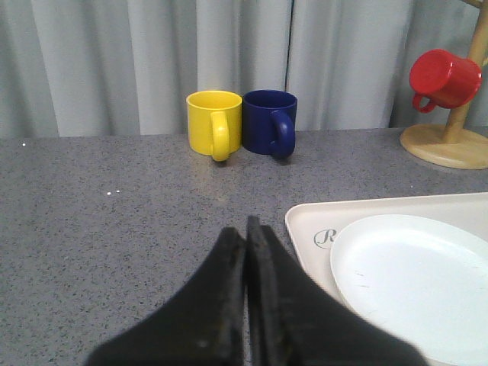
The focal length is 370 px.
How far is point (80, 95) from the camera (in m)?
0.624
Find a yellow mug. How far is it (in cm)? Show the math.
Position in the image: (214, 110)
Edge pixels: (188, 125), (240, 125)
Span in the image = 240 − 188 = 52 px
True span ≈ 8.3 cm
Distance = focal length × true span ÷ span in the image = 370 × 8.3 ÷ 52 = 59.1 cm
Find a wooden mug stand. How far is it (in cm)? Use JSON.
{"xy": [447, 145], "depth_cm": 61.8}
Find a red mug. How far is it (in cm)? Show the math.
Position in the image: (444, 78)
Edge pixels: (441, 50), (449, 108)
Span in the image = √((449 − 441)² + (108 − 50)²) = 59 px
True span ≈ 8.4 cm
Distance = focal length × true span ÷ span in the image = 370 × 8.4 ÷ 59 = 52.7 cm
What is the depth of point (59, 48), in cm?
57.8
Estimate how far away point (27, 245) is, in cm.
41.0
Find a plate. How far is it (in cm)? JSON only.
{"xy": [410, 274], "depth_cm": 38.0}
